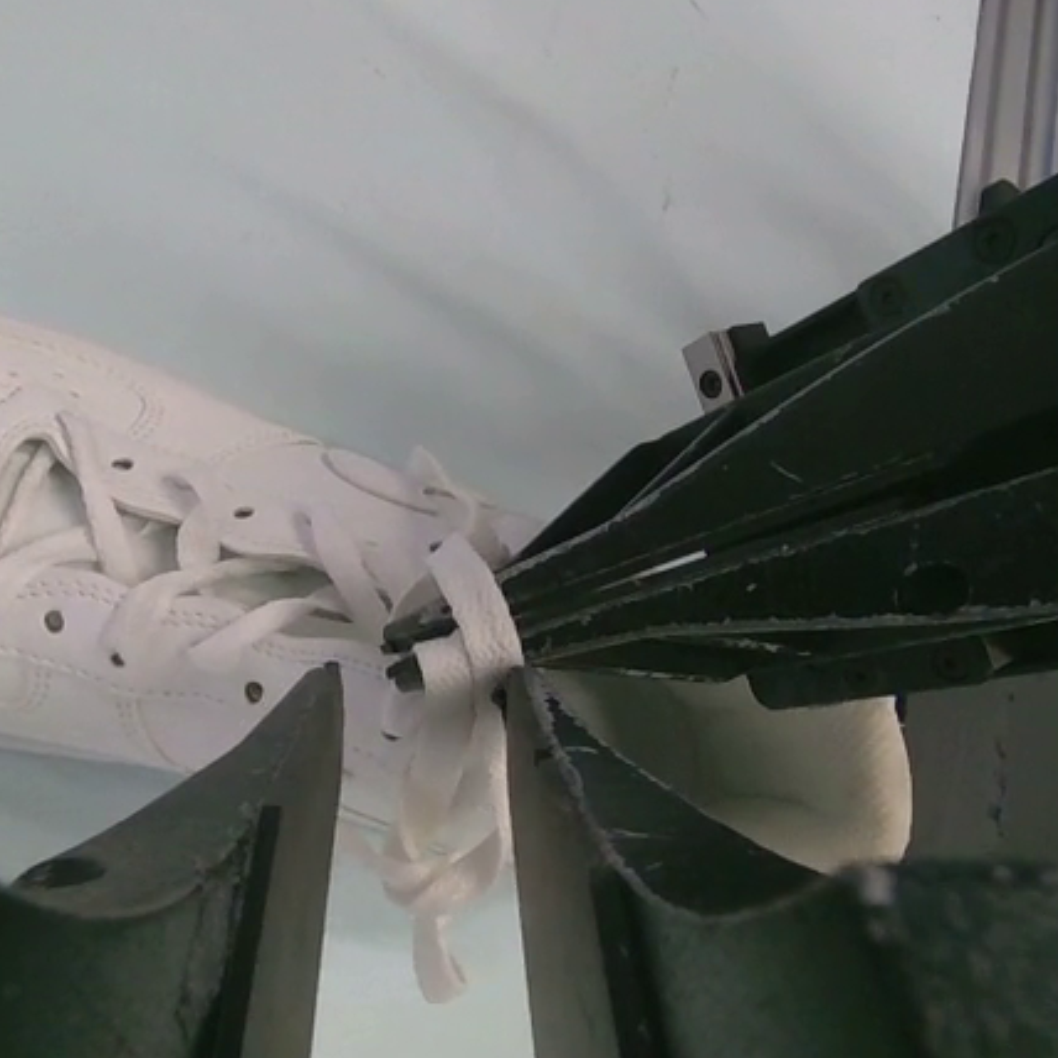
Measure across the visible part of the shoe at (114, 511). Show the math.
True size ≈ 8.9 cm
Opposite edges: (4, 745), (176, 381)
Size in pixels = sqrt((176 - 4)^2 + (745 - 381)^2) = 403 px
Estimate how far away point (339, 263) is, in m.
0.30
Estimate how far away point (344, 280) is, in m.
0.30
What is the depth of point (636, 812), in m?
0.09
